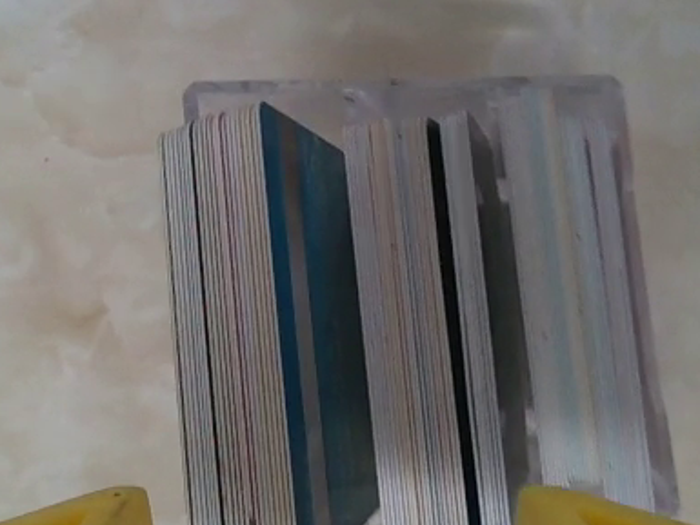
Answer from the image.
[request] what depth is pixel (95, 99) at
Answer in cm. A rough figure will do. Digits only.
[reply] 20
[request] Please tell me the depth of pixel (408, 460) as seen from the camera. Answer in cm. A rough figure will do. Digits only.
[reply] 14
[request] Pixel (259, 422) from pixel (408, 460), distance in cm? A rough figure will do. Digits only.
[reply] 3
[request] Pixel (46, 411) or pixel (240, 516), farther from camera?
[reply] pixel (46, 411)
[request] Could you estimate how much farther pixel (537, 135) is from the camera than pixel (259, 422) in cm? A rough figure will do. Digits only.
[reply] 3
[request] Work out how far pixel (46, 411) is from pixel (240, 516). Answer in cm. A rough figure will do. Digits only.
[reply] 10
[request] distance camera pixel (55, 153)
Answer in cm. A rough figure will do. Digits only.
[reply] 20
